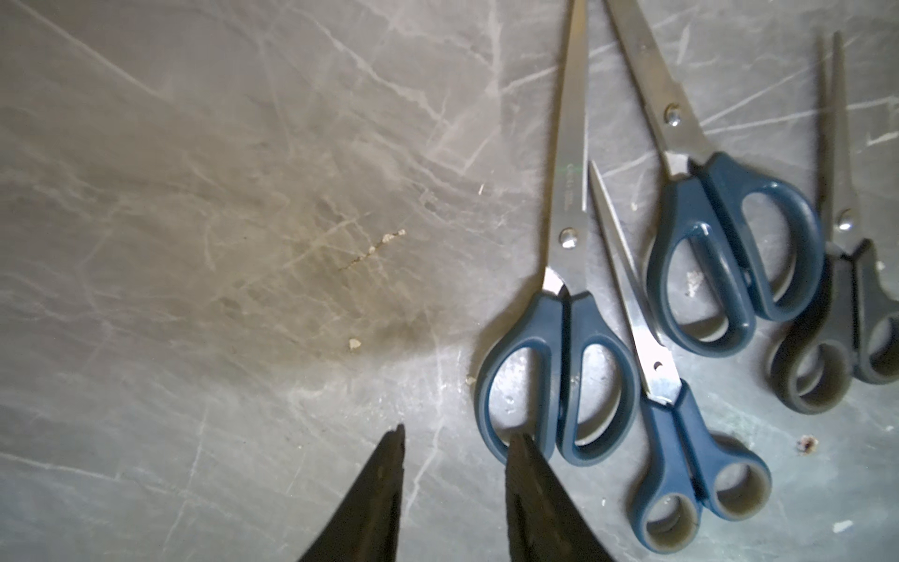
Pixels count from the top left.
Please report the distance between the fingertips and the slim dark-blue-handled steel scissors seen at (710,186). Use m. Digits only. 0.124
is the black scissors seen at (822,324) on the gripper's right side
Answer yes or no. yes
what is distance of the black scissors seen at (822,324) to the camera
Use m. Digits only. 0.127
In the gripper's own coordinates, how far up or down is the black scissors seen at (822,324) from its approach axis (m)? up 0.013
